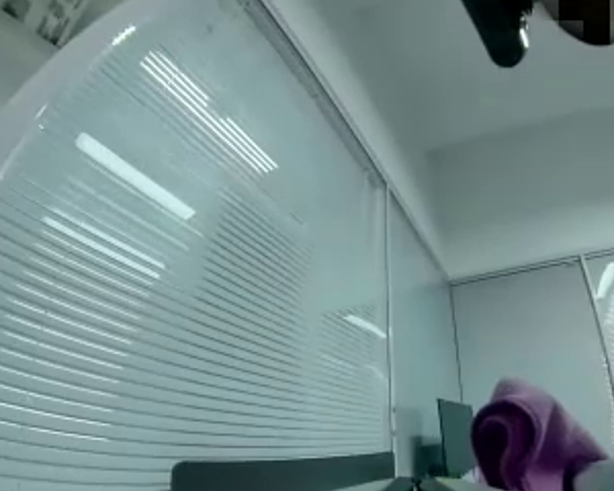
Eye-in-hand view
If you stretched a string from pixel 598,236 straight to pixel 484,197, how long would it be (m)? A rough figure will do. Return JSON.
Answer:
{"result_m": 1.1}
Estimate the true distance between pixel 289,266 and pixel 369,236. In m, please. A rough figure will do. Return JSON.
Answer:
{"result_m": 0.6}
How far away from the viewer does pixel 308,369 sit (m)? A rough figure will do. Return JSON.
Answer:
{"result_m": 0.8}
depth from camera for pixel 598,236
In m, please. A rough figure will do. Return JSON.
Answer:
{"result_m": 1.8}
